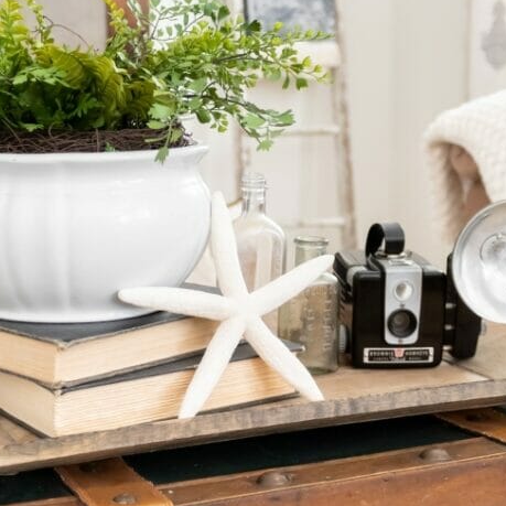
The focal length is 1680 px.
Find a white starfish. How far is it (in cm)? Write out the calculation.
Position in the image: (235, 313)
Endpoints: (213, 194), (308, 399)
Size in pixels = sqrt((308 - 213)^2 + (399 - 194)^2) = 226 px
True size ≈ 18.3 cm
Distance from the camera = focal length * true size / size in pixels = 1680 * 18.3 / 226 = 136.0 cm
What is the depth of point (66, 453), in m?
1.275
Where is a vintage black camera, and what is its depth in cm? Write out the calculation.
Position in the image: (400, 305)
Endpoints: (341, 251), (469, 357)
Size in pixels = sqrt((469 - 341)^2 + (357 - 251)^2) = 166 px
True size ≈ 14.8 cm
Distance from the camera = focal length * true size / size in pixels = 1680 * 14.8 / 166 = 149.8 cm
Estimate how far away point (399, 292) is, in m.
1.495
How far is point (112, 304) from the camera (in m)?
1.367
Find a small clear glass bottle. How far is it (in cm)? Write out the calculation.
Position in the image: (258, 238)
Endpoints: (250, 172), (272, 330)
Size in pixels = sqrt((272 - 250)^2 + (330 - 172)^2) = 160 px
True size ≈ 14.6 cm
Distance from the camera = focal length * true size / size in pixels = 1680 * 14.6 / 160 = 153.3 cm
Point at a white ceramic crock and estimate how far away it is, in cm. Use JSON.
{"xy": [56, 227], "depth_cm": 133.5}
